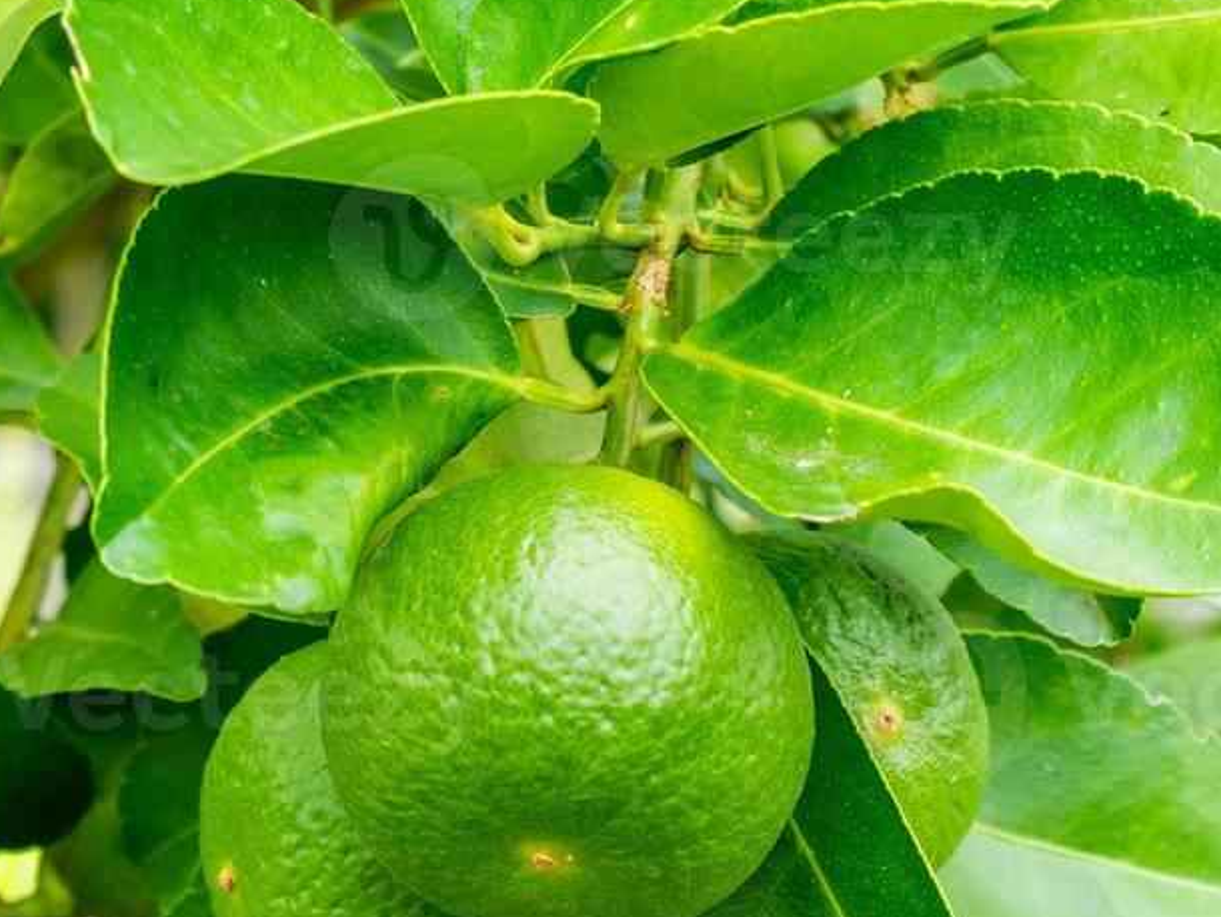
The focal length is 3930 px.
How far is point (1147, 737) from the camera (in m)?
0.451
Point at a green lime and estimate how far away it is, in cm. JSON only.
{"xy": [567, 703], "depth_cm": 38.1}
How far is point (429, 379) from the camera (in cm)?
40.3
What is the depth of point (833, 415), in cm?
39.3
